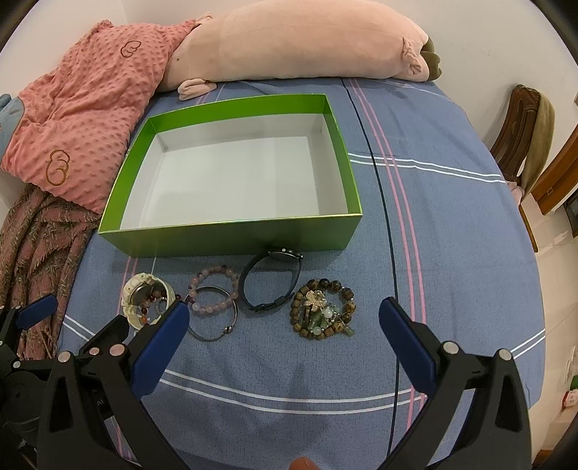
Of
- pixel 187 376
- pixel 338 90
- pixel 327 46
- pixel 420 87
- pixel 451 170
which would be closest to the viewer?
pixel 187 376

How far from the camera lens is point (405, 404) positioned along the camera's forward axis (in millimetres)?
168

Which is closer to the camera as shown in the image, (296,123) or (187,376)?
(187,376)

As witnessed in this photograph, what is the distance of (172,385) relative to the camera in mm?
181

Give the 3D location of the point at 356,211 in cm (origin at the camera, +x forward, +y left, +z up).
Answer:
(19.6, -6.0, 2.1)

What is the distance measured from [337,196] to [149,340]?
23.9 cm

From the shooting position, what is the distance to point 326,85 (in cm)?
41.6

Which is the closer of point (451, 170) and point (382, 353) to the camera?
point (382, 353)

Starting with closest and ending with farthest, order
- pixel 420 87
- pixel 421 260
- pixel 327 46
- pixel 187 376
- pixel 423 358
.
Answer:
pixel 423 358, pixel 187 376, pixel 421 260, pixel 327 46, pixel 420 87

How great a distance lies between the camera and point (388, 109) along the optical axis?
1.238ft

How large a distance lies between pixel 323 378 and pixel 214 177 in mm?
282

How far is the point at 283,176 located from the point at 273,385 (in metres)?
0.249

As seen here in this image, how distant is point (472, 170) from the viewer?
1.016 ft

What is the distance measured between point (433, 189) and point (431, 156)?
0.254 feet

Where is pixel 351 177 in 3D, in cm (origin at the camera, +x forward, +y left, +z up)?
(20.7, -5.9, 5.5)

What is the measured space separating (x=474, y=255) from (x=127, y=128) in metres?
0.631

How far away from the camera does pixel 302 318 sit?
0.212 meters

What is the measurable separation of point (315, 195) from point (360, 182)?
0.068 metres

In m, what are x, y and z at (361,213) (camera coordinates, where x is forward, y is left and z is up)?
(0.185, -0.061, 0.018)

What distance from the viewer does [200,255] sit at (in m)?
0.247

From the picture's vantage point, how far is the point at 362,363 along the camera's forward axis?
19.4 cm

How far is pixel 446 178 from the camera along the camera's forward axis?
299 mm

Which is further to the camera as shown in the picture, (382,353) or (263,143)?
(263,143)
